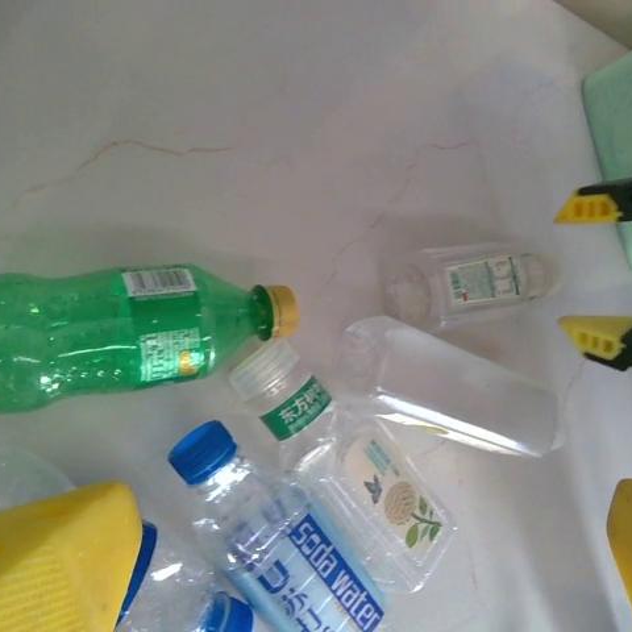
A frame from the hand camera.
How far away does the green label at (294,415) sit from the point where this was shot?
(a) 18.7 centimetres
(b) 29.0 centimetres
(b)
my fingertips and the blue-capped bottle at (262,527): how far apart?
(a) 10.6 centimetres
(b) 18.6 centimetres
(b)
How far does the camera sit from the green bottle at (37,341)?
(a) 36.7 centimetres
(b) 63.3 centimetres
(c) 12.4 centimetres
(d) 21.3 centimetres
(d)
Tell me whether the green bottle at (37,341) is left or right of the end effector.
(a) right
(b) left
(b)
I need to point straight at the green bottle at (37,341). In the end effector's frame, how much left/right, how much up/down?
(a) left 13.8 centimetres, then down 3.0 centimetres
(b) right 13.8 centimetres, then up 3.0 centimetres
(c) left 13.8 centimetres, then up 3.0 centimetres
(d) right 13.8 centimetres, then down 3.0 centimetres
(a)
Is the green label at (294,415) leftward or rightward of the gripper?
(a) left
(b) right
(a)
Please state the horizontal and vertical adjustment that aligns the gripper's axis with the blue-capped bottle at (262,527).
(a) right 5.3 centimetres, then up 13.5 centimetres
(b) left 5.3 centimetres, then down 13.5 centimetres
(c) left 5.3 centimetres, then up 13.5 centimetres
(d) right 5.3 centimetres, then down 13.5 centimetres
(b)
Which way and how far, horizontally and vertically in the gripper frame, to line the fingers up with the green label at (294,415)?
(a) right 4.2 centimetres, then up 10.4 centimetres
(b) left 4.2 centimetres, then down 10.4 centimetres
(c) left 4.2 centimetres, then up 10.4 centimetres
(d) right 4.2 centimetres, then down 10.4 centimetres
(b)
